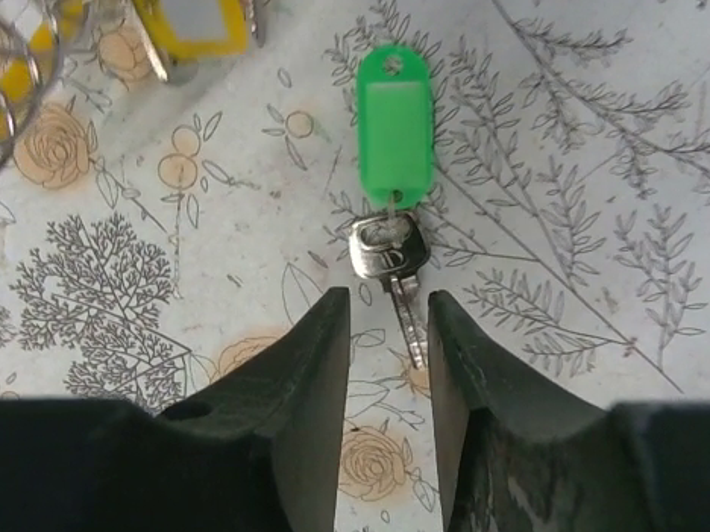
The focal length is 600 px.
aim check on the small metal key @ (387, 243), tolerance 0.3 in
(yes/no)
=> No.
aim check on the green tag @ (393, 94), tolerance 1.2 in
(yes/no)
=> Yes.
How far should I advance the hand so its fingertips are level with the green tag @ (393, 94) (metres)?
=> 0.061
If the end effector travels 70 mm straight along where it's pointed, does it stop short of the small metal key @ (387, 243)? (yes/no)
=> No.
